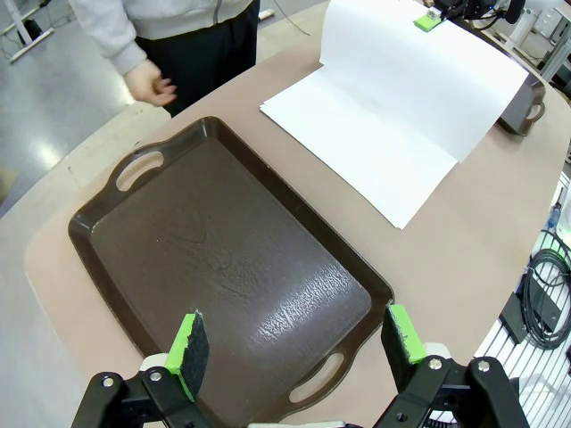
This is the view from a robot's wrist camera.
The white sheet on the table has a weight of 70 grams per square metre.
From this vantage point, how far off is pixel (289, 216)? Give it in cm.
44.2 centimeters.
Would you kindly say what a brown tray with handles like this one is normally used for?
It is normally used for carrying or serving food and drinks.
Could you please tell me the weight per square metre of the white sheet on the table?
The white sheet weighs 70 grams per square metre.
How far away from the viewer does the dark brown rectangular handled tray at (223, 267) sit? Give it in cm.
41.2 centimeters.
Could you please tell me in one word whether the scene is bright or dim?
Bright
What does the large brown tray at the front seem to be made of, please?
It seems to be made of plastic.
